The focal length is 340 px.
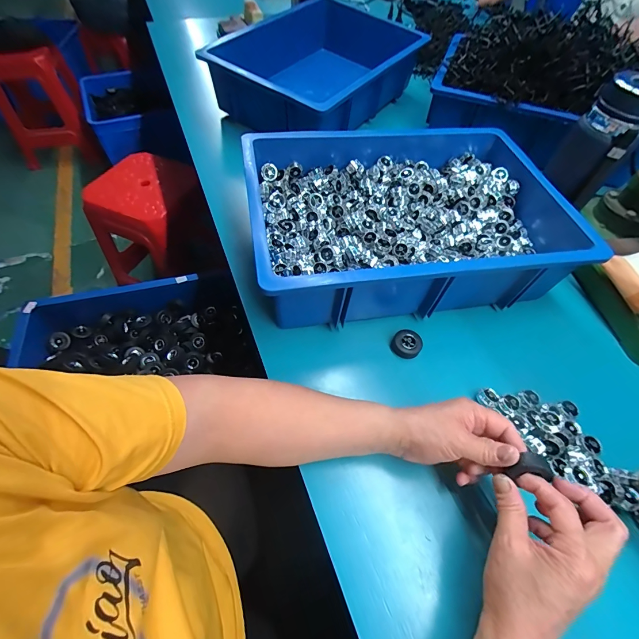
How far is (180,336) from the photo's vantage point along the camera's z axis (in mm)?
685

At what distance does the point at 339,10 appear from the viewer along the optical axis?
1.016m

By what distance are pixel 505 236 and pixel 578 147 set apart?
149 millimetres

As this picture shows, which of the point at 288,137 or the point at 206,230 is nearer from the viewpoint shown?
the point at 288,137

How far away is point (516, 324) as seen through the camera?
51.0 cm

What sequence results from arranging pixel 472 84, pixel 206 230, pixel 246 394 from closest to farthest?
pixel 246 394 → pixel 472 84 → pixel 206 230

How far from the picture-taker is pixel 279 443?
0.327 m

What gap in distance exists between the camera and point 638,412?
457mm

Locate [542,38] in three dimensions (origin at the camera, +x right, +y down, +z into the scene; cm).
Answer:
(42.7, -53.7, 64.2)

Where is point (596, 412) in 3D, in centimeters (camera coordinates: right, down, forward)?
(38.7, 13.0, 46.9)

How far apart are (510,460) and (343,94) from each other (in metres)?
0.664

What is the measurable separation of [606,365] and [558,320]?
87 mm

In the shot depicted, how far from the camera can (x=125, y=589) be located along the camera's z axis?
0.749 feet

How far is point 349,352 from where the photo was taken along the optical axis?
0.491 meters

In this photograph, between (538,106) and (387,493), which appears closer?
(387,493)

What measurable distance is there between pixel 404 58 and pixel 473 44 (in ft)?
0.477

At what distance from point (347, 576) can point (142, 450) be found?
8.76 inches

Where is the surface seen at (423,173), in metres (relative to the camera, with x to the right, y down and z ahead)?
(0.176, -0.247, 0.568)

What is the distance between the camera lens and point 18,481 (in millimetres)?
194

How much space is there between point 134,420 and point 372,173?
517 millimetres

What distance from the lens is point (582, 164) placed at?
1.587ft

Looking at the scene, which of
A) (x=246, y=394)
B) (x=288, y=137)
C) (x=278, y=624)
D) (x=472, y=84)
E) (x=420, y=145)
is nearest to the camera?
(x=246, y=394)

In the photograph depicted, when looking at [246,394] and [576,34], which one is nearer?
[246,394]
